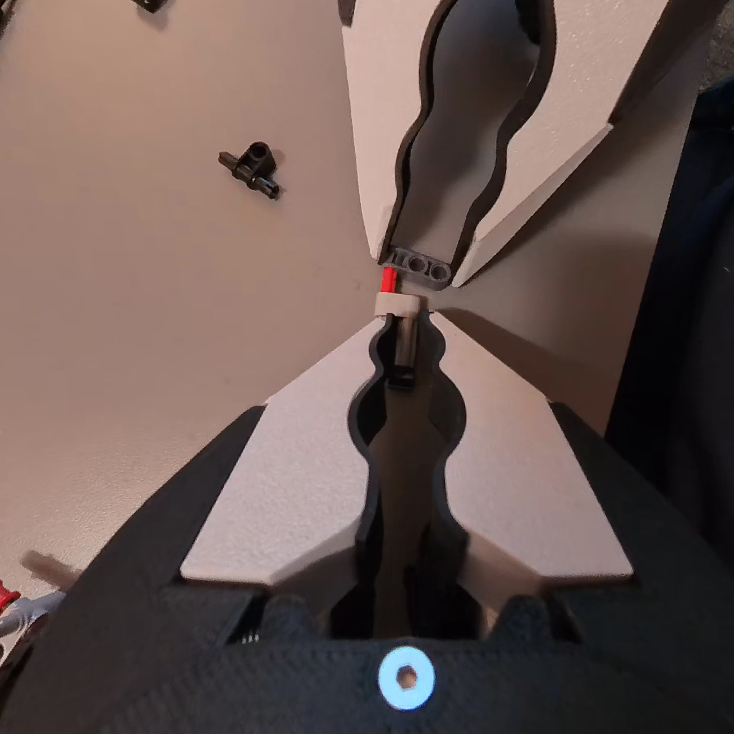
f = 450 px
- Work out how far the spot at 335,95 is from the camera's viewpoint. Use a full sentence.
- By my estimate, the spot at 335,95 is 0.174 m from the camera.
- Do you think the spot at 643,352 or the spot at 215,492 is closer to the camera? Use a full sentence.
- Looking at the spot at 643,352 and the spot at 215,492, the camera sits closer to the spot at 215,492.
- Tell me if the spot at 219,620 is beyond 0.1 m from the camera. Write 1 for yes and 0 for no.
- 0
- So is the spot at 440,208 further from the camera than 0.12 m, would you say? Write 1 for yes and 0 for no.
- 1
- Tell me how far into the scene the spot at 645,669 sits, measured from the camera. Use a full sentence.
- By my estimate, the spot at 645,669 is 0.050 m from the camera.
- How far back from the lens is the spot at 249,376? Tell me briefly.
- The camera depth at the spot at 249,376 is 0.155 m.
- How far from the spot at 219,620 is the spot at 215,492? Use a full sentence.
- A string stretched from the spot at 215,492 to the spot at 219,620 would measure 0.022 m.
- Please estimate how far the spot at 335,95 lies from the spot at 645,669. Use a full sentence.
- The distance from the spot at 335,95 to the spot at 645,669 is 0.192 m.
